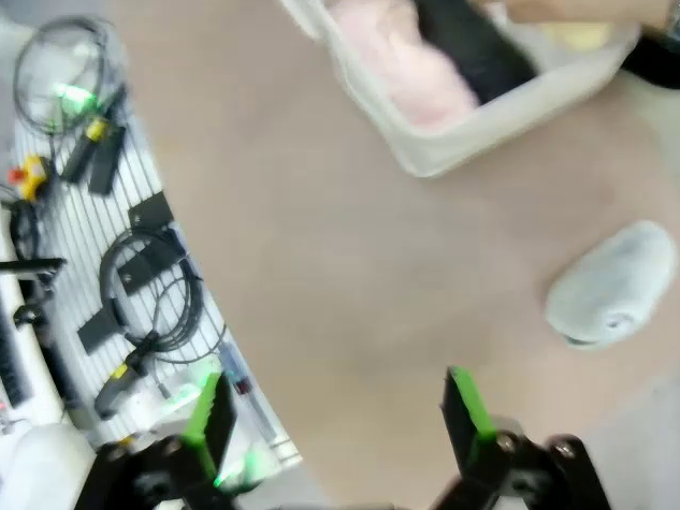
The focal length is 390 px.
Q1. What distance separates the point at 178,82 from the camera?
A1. 49.5cm

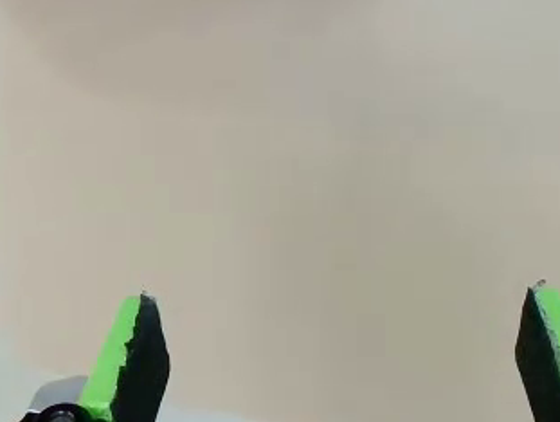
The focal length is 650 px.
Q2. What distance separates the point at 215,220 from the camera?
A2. 48.4cm

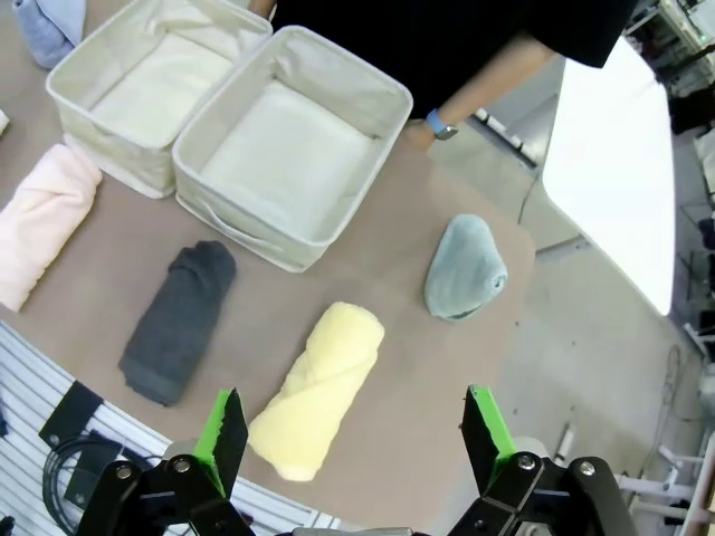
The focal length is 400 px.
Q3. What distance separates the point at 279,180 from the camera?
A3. 58.7cm

